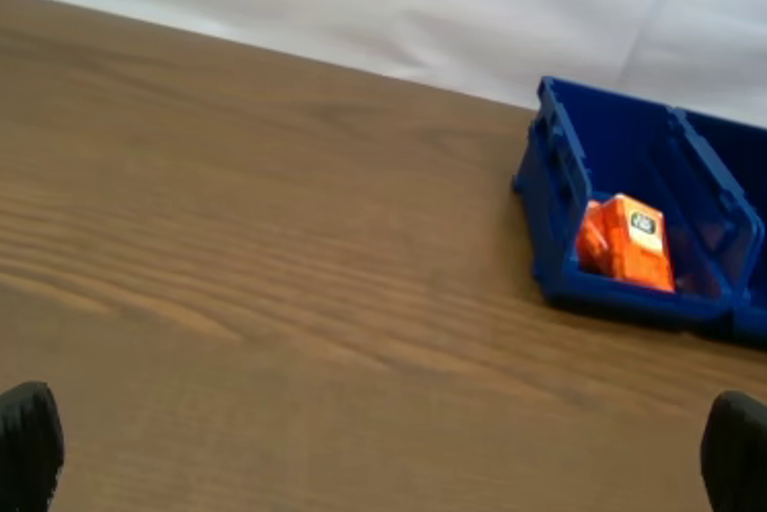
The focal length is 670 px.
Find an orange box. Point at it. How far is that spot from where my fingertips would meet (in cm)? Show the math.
Where the fingertips would meet: pixel (369, 431), depth: about 9.6 cm
Orange box: pixel (622, 247), depth: about 38.3 cm
Forward = object depth - fingertip depth = 38.3 - 9.6 = 28.7 cm
Right of the fingertips: about 14.6 cm
Down from the fingertips: about 0.0 cm
Total distance = sqrt(forward^2 + right^2 + down^2) = sqrt(28.7^2 + 14.6^2 + 0.0^2) = 32.2 cm
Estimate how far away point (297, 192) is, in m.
0.435
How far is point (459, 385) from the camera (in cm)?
32.6
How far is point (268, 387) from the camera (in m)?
0.303
